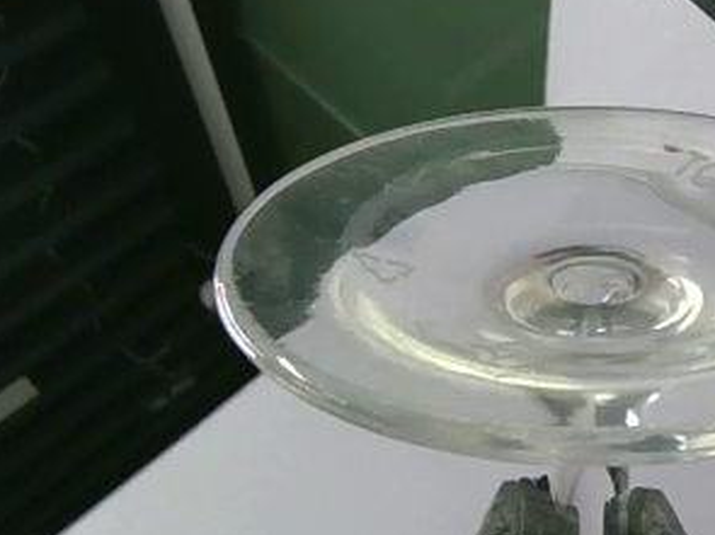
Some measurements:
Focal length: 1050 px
The surface at 190,248 to the surface at 105,456, how far?
A) 2.33 m
B) 0.63 m
C) 1.21 m

B

Need to know the nearer one: the surface at 122,148 or the surface at 56,497.
A) the surface at 56,497
B) the surface at 122,148

B

camera to the surface at 478,480 longer than camera to the surface at 233,129?
A) No
B) Yes

A

Could you estimate how far the surface at 248,124 is from the camera?
A) 2.42 m
B) 1.59 m

A

I need the actual distance from the surface at 233,129 to the surface at 56,497, not the on-screen one.
A) 0.60 m
B) 1.10 m

B

distance from the surface at 122,148 to the surface at 478,480?
A) 1.63 m
B) 0.58 m
C) 0.82 m
D) 1.16 m

A

